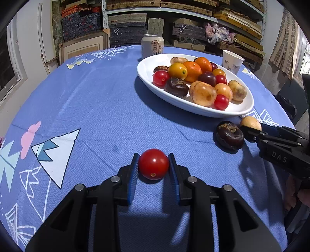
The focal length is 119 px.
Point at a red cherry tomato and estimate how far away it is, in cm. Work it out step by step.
Location: (153, 164)
Edge pixels: (141, 154), (165, 174)
Size in pixels = √((165 − 141)² + (174 − 154)²) = 31 px
Actual size ≈ 2.9 cm
Distance = focal length × actual size / size in pixels = 119 × 2.9 / 31 = 11.1 cm
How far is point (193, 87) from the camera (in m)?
0.160
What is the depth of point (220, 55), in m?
0.983
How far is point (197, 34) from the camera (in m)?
0.899
